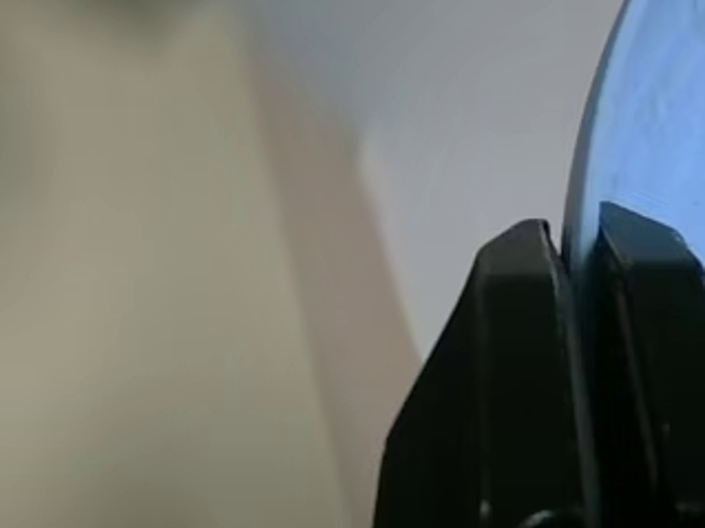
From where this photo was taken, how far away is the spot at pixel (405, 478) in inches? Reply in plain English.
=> 2.5 inches or so.
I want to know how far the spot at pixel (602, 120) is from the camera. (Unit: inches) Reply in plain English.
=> Roughly 3.6 inches from the viewpoint.
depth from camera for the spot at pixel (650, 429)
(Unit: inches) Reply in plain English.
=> Roughly 2.5 inches.
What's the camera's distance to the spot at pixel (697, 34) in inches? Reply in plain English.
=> About 4.7 inches from the camera.
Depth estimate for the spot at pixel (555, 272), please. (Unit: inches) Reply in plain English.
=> 2.9 inches or so.
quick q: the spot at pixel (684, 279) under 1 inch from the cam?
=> No
